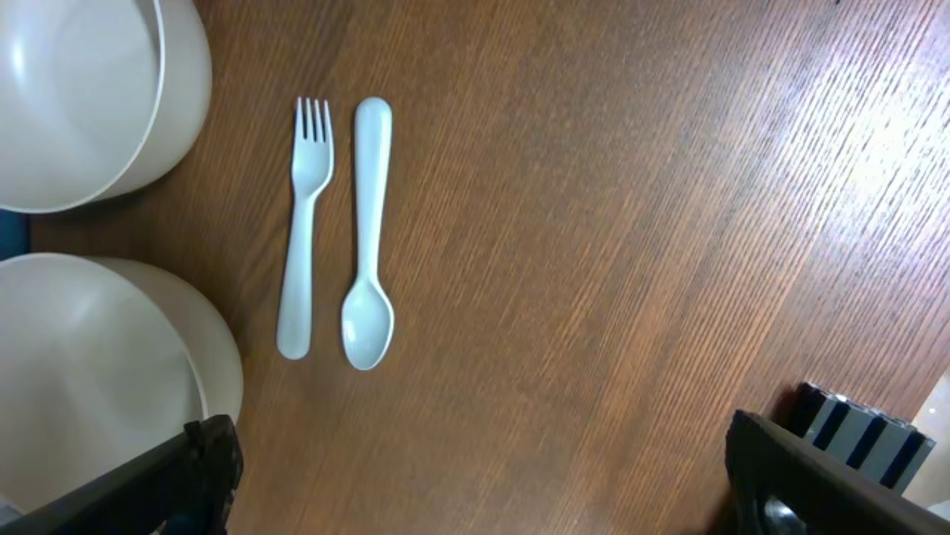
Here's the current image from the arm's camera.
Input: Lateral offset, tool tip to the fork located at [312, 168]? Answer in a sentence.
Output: The side offset from the fingertips to the fork located at [312, 168] works out to 0.097 m left.
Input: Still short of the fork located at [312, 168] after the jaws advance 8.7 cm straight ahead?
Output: Yes
